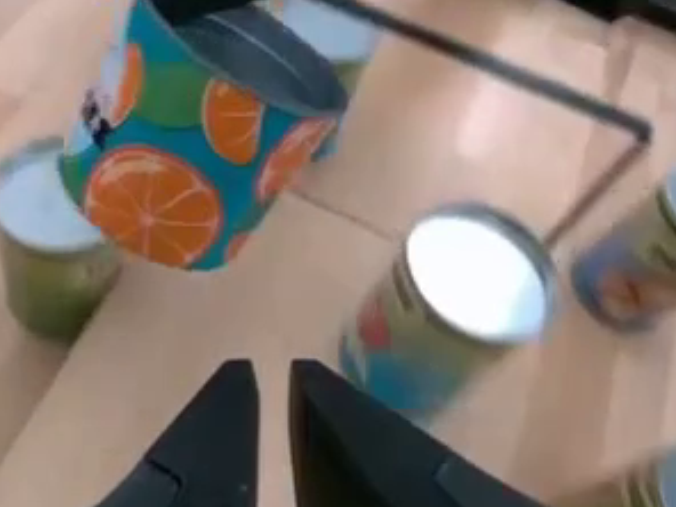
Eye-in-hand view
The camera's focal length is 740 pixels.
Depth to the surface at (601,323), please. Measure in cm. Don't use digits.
Fifty-two centimetres
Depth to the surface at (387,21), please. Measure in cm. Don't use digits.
Sixty-three centimetres
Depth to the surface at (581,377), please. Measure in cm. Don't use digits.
Forty-nine centimetres
